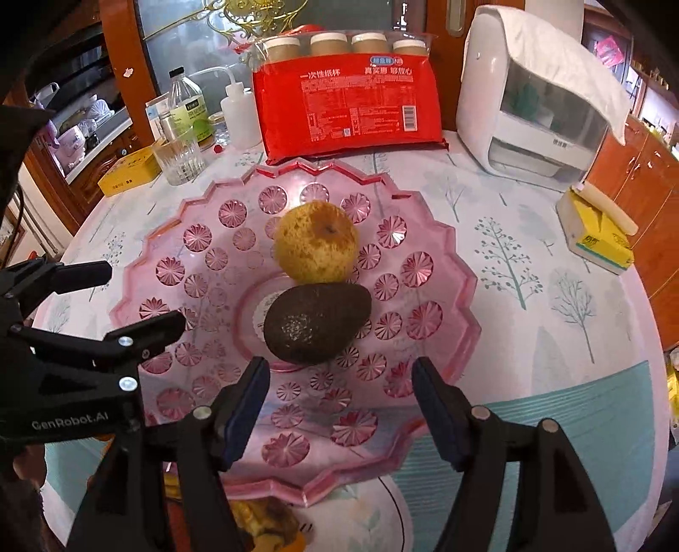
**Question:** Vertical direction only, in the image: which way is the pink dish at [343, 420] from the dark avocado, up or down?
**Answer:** down

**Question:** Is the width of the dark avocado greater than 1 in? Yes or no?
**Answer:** yes

